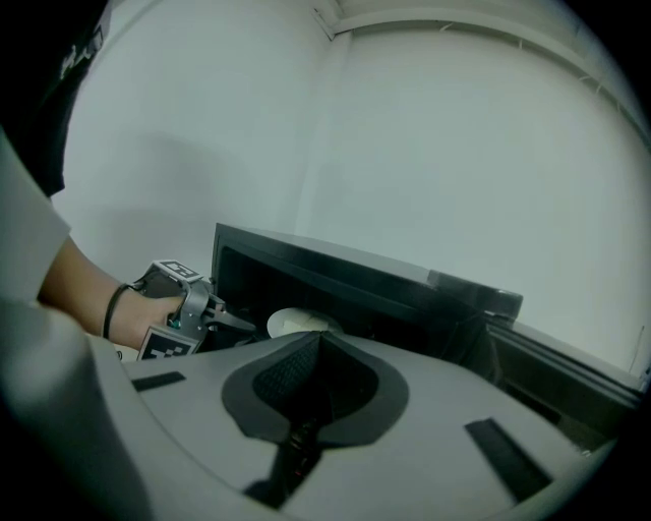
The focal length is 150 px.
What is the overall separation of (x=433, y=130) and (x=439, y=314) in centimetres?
75.1

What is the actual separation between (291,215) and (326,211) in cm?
17.8

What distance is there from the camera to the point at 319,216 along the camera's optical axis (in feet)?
2.187

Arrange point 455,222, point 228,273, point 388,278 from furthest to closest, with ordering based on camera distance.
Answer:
point 455,222 → point 228,273 → point 388,278

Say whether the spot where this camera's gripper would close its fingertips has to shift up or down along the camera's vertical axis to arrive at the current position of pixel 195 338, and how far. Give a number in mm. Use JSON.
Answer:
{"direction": "down", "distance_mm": 43}

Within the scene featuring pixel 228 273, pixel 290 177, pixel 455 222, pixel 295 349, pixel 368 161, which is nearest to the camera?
pixel 295 349

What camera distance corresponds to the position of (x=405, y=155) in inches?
19.98

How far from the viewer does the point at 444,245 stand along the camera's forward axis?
18.34 inches

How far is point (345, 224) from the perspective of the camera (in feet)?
2.037

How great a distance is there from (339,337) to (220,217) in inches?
24.85

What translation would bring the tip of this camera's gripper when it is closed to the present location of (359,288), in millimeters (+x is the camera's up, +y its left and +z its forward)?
(25, -37, 26)

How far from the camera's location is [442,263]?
0.469 metres

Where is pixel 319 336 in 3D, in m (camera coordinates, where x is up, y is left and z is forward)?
(-0.054, 0.004, 0.098)

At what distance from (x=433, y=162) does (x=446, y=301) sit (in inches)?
24.67

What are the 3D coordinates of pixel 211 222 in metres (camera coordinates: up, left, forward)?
(0.129, 0.431, 0.495)

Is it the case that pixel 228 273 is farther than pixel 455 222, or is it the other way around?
pixel 455 222

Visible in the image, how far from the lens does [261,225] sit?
68.0cm

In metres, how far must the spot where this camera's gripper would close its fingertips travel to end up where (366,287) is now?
0.055

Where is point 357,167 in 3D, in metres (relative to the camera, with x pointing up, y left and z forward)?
(0.378, -0.136, 0.592)

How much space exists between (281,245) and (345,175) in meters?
0.573

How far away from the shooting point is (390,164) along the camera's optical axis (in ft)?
1.756

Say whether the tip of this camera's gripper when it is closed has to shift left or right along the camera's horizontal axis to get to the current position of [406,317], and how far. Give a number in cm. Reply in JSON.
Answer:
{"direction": "right", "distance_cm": 7.4}

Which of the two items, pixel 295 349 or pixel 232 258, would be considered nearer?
pixel 295 349

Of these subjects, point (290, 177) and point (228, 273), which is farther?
point (290, 177)

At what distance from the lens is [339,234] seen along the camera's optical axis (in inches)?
24.89

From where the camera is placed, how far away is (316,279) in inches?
5.96
